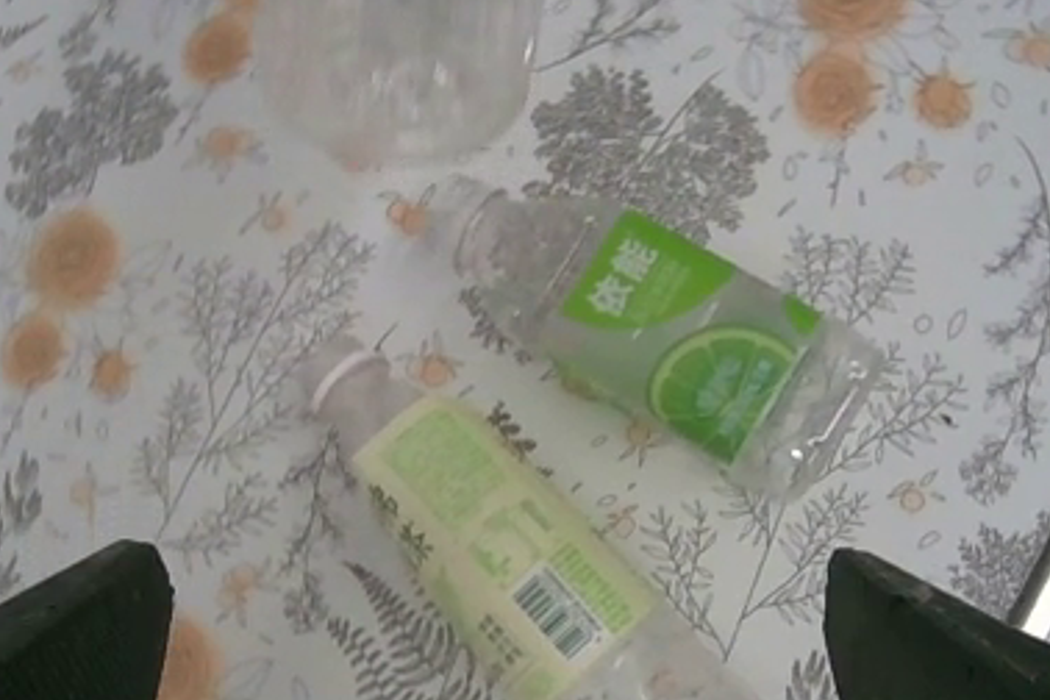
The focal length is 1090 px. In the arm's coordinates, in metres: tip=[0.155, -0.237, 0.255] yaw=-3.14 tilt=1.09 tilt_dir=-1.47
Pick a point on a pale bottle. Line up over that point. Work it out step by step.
Pale bottle: pixel (506, 537)
Going straight down, the gripper lands at: (605, 618)
Error right in the image ~ -0.029 m
Error up in the image ~ 0.025 m
Image right, in the arm's axes = (cos(yaw), sin(yaw)) = (cos(-3.14), sin(-3.14)) = (-1.000, -0.002)
Image up, in the arm's axes = (-sin(yaw), cos(yaw)) = (0.002, -1.000)
Move = error right * image right + error up * image up = -0.029 * (-1.000, -0.002) + 0.025 * (0.002, -1.000) = (0.029, -0.025) m
Target = tip + move = (0.155, -0.237) + (0.029, -0.025) = (0.184, -0.262) m
Distance to move = sqrt(0.029**2 + (-0.025)**2) = 0.038 m
Lined up before the move (within 0.02 m)? 0.038 >= 0.02, so no
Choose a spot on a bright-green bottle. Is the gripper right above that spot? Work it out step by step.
Bright-green bottle: pixel (670, 340)
Going straight down, the gripper lands at: (605, 618)
Error right in the image ~ 0.022 m
Error up in the image ~ 0.086 m
Image right, in the arm's axes = (cos(yaw), sin(yaw)) = (cos(-3.14), sin(-3.14)) = (-1.000, -0.002)
Image up, in the arm's axes = (-sin(yaw), cos(yaw)) = (0.002, -1.000)
Move = error right * image right + error up * image up = 0.022 * (-1.000, -0.002) + 0.086 * (0.002, -1.000) = (-0.022, -0.086) m
Target = tip + move = (0.155, -0.237) + (-0.022, -0.086) = (0.133, -0.323) m
Distance to move = sqrt((-0.022)**2 + (-0.086)**2) = 0.089 m
Lined up (within 0.02 m)? 0.089 >= 0.02, so no
